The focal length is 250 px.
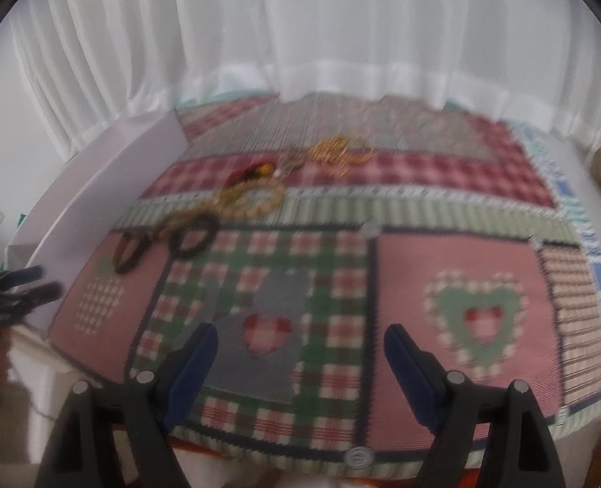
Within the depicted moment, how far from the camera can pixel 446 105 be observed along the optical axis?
0.46m

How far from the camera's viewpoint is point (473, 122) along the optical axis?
1.360 feet

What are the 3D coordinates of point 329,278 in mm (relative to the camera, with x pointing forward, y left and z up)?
(254, -29, -35)

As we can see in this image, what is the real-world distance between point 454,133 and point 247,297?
0.47m

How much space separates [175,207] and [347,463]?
0.40 meters

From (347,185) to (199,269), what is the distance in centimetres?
22.0

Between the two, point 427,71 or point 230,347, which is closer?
point 230,347

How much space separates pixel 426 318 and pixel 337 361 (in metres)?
0.10

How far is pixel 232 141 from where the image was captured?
45.3 cm

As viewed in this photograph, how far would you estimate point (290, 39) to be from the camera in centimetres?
41.1

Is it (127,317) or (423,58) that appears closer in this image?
(127,317)

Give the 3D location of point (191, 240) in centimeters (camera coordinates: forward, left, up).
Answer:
(31.4, 14.4, 0.6)

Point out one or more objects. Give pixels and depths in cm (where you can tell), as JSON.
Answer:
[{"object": "black bracelet", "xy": [192, 236]}, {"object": "wooden beads", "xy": [254, 201], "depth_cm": 34.0}, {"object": "gold chain", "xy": [337, 152]}]

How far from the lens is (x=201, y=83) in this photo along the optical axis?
58.6 cm

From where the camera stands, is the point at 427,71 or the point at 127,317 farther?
the point at 427,71

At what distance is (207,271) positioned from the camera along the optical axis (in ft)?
0.93

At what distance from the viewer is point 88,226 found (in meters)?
0.32

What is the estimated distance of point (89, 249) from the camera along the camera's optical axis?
330mm
